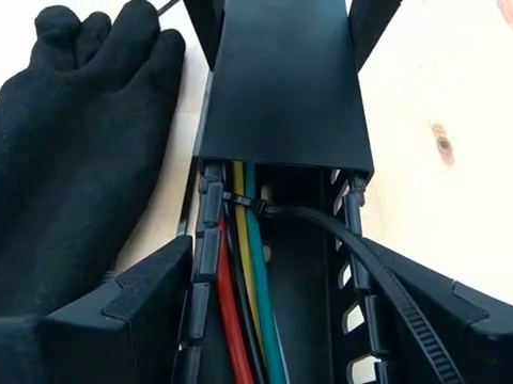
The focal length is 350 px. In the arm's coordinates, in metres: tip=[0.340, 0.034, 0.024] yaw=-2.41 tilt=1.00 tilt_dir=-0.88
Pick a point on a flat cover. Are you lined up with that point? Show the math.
Flat cover: pixel (283, 85)
Going straight down, the gripper lands at: (272, 275)
Error right in the image: about 0.001 m
Error up in the image: about 0.047 m
Image right, in the arm's axes = (cos(yaw), sin(yaw)) = (cos(-2.41), sin(-2.41)) = (-0.744, -0.668)
Image up, in the arm's axes = (-sin(yaw), cos(yaw)) = (0.668, -0.744)
Move = error right * image right + error up * image up = 0.001 * (-0.744, -0.668) + 0.047 * (0.668, -0.744) = (0.031, -0.036) m
Target = tip + move = (0.340, 0.034) + (0.031, -0.036) = (0.371, -0.002) m
Length of the move = sqrt(0.031^2 + (-0.036)^2) = 0.048 m
Lined up (within 0.02 m)? 0.048 >= 0.02, so no
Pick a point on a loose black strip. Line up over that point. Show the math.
Loose black strip: pixel (386, 276)
Going straight down, the gripper lands at: (272, 275)
Error right in the image: about 0.023 m
Error up in the image: about -0.016 m
Image right, in the arm's axes = (cos(yaw), sin(yaw)) = (cos(-2.41), sin(-2.41)) = (-0.744, -0.668)
Image up, in the arm's axes = (-sin(yaw), cos(yaw)) = (0.668, -0.744)
Move = error right * image right + error up * image up = 0.023 * (-0.744, -0.668) + (-0.016) * (0.668, -0.744) = (-0.028, -0.003) m
Target = tip + move = (0.340, 0.034) + (-0.028, -0.003) = (0.312, 0.031) m
Length of the move = sqrt((-0.028)^2 + (-0.003)^2) = 0.028 m
Lined up before the move (within 0.02 m)? 0.028 >= 0.02, so no
